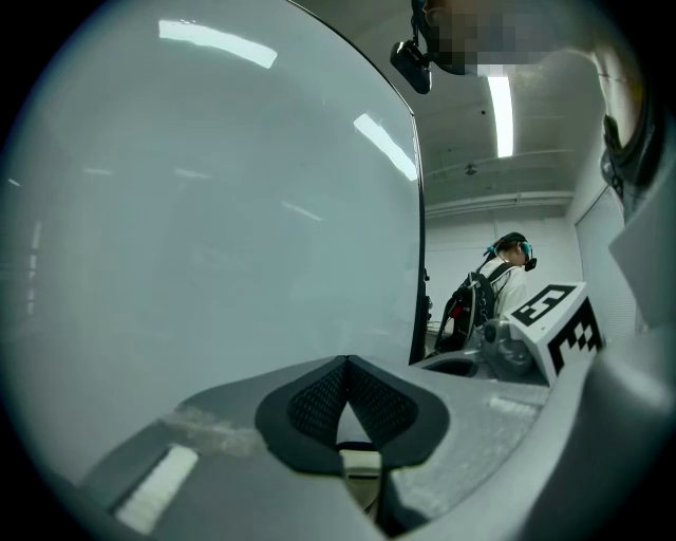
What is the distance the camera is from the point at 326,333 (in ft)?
0.516

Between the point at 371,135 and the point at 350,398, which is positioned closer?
the point at 350,398

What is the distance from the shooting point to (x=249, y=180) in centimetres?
10.4

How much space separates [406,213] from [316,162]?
0.178m

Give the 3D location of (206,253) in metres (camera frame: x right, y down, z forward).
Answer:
(-0.090, -0.014, 0.089)

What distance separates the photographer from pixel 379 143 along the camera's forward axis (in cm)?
21.2

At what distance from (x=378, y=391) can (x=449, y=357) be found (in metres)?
0.122

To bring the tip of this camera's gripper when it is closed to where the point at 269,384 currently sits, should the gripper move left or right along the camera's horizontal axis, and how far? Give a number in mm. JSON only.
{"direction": "left", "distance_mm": 41}

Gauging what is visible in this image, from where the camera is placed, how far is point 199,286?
8.6 centimetres

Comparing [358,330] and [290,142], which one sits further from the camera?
[358,330]

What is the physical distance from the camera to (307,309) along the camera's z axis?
14.3cm

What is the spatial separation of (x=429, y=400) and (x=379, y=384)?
0.025 metres

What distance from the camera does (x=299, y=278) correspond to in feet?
0.453

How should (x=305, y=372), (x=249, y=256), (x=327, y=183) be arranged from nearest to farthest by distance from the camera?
(x=305, y=372), (x=249, y=256), (x=327, y=183)

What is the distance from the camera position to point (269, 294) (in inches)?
4.77

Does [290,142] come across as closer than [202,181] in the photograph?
No

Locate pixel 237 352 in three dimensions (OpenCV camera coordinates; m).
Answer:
(-0.079, 0.060, 0.102)

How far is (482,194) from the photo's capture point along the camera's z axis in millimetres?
2075

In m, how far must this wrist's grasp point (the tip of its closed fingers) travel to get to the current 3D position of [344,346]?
0.069

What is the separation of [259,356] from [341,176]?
197 mm

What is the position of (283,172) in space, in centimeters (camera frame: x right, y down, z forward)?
(-5.0, -8.8, 12.2)

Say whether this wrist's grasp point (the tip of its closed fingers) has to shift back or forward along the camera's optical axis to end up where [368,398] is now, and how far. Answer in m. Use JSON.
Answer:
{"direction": "back", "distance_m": 0.035}

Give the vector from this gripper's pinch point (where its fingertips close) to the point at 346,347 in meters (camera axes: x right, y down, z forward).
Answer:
(-0.001, 0.032, 0.065)

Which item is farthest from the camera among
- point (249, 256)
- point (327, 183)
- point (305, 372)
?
point (327, 183)

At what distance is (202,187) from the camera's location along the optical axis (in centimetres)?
8.2

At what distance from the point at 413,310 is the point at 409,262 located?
0.288 feet
